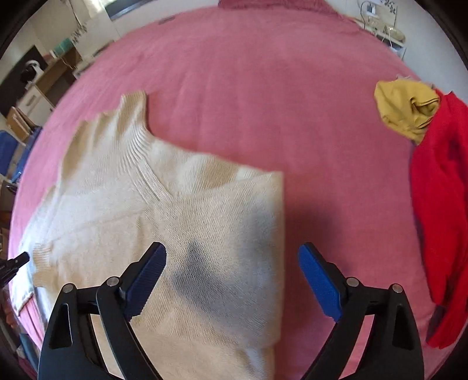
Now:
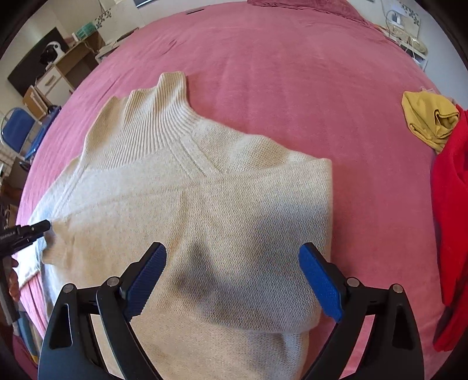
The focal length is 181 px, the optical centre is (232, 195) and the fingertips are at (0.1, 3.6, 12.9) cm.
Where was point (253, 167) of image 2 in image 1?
[201, 188]
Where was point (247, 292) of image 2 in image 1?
[202, 310]
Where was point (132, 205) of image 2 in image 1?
[100, 231]
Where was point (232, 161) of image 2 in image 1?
[181, 183]
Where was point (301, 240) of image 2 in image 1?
[249, 260]
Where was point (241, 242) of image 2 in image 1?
[192, 263]
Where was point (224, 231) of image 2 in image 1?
[176, 254]
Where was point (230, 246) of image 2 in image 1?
[182, 267]
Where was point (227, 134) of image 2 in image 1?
[177, 155]
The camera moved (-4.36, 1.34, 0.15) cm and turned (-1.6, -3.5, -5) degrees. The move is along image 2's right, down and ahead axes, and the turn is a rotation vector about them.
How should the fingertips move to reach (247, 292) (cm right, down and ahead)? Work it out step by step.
In image 1: (202, 310)
Lens distortion: too large to triangulate
Depth by eye ≈ 13.6 cm
Right of the camera ≈ 1.3 cm
Down from the camera ≈ 8.2 cm
From the fingertips = (right, down, depth) − fingertips = (1.3, 8.2, 13.6) − (0.1, 3.6, 12.9) = (1.2, 4.6, 0.7) cm
Would the fingertips close on that exact spot? no
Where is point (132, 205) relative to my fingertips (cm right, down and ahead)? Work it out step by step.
In image 1: (100, 231)
Lens distortion: too large to triangulate
Depth by eye ≈ 19.6 cm
Right of the camera ≈ -12.1 cm
Down from the camera ≈ 1.3 cm
From the fingertips = (right, down, depth) − fingertips = (-12.1, 1.3, 19.6) − (0.1, 3.6, 12.9) = (-12.2, -2.3, 6.7) cm
Would the fingertips close on that exact spot? no
